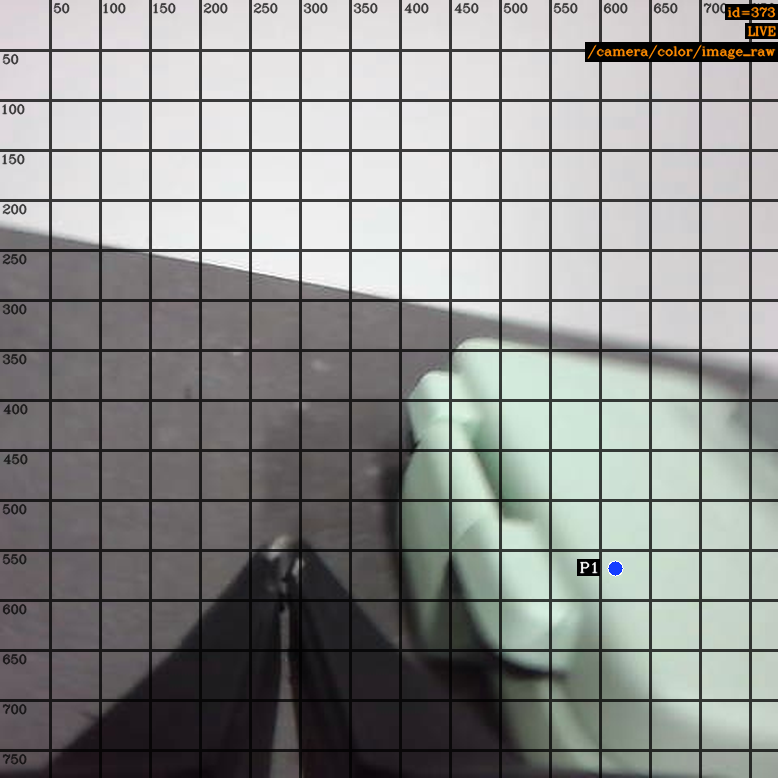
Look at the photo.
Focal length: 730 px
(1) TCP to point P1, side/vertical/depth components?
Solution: Right: 10.9 cm; down: 7.1 cm; forward: 10.5 cm.
